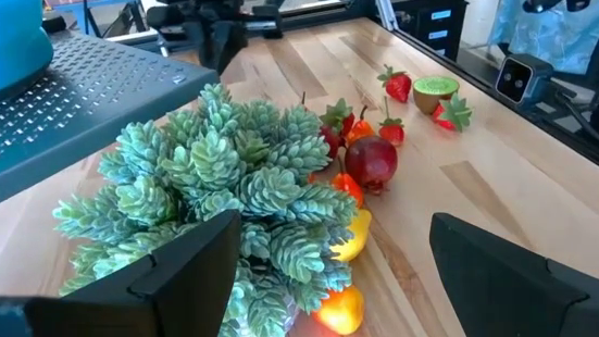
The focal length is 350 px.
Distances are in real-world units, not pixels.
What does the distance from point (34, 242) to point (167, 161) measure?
25.8 cm

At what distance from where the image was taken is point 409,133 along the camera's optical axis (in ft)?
1.332

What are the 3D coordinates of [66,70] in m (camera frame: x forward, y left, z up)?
(0.274, 0.180, 0.076)

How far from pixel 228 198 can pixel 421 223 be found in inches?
8.04

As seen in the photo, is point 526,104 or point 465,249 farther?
point 526,104

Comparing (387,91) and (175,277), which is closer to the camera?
(175,277)

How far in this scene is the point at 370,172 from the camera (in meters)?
0.316

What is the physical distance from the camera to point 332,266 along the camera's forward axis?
0.193 meters

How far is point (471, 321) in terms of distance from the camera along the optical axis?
3.33 inches

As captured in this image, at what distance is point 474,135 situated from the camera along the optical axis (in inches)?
15.32

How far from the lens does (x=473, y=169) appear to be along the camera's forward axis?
13.71 inches

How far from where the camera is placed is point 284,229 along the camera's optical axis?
0.547 ft

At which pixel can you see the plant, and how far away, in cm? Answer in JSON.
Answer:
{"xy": [227, 191], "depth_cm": 15.4}

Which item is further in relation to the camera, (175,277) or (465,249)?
(465,249)

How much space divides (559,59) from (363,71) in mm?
2267

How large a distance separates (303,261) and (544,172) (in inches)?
11.78

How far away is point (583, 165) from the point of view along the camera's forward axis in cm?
33.5

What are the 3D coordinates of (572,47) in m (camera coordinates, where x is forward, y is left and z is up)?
(2.039, -1.609, 0.715)
